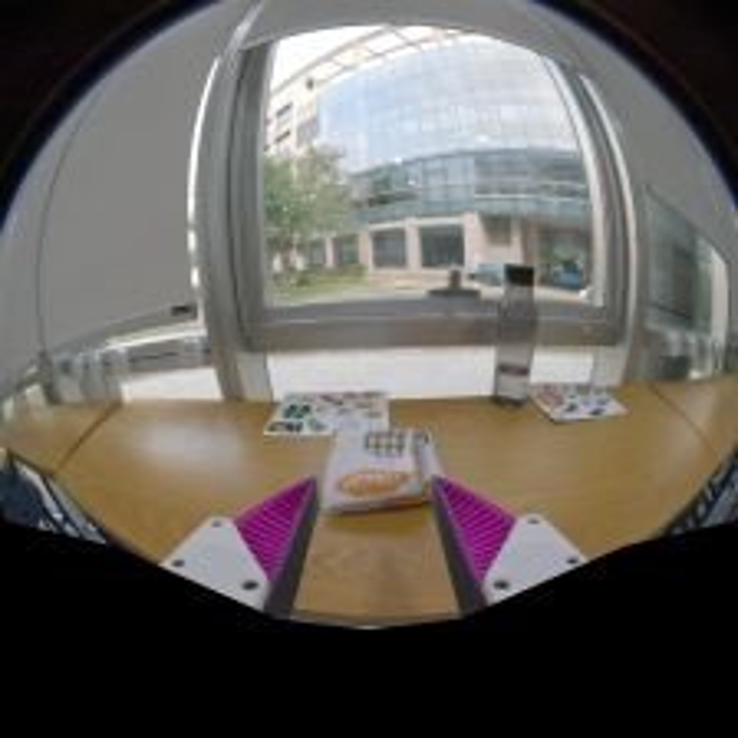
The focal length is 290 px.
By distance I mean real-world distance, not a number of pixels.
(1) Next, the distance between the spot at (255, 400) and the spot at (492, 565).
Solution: 64.1 cm.
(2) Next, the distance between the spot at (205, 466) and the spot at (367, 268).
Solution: 47.8 cm.
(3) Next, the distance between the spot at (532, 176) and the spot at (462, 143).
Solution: 17.1 cm.
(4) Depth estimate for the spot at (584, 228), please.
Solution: 47.9 cm.
